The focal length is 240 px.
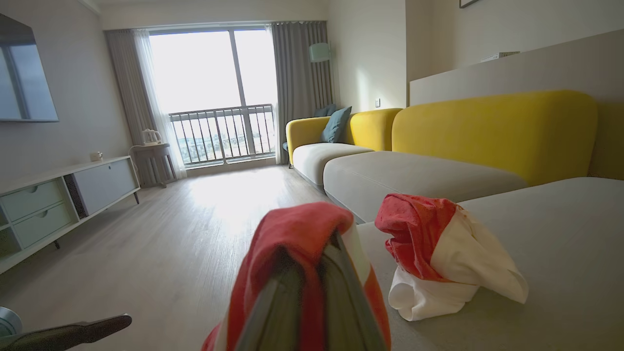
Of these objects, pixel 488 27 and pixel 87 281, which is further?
pixel 488 27

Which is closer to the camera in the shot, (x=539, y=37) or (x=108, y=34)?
(x=539, y=37)

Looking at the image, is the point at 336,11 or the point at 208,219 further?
the point at 336,11

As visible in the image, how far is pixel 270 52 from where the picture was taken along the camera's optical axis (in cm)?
356.0

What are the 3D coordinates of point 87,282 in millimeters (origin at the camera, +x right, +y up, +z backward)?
(-1115, -540, -1164)

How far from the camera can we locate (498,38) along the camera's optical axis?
1.54 meters

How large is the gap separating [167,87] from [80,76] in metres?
1.11

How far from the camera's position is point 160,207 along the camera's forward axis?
229.4 cm

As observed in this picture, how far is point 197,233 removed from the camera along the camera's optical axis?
5.264ft

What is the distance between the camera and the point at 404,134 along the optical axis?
1724mm

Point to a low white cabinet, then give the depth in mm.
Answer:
(59, 195), 1469 mm

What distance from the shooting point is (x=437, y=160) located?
1.24 metres

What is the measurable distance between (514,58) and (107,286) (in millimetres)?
2294

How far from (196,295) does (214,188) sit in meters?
1.89

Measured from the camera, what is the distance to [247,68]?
3.66 metres

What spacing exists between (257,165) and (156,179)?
1374 mm

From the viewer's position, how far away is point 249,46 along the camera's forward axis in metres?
3.62

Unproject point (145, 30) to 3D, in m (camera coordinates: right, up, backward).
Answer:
(-2.188, 1.901, -3.096)
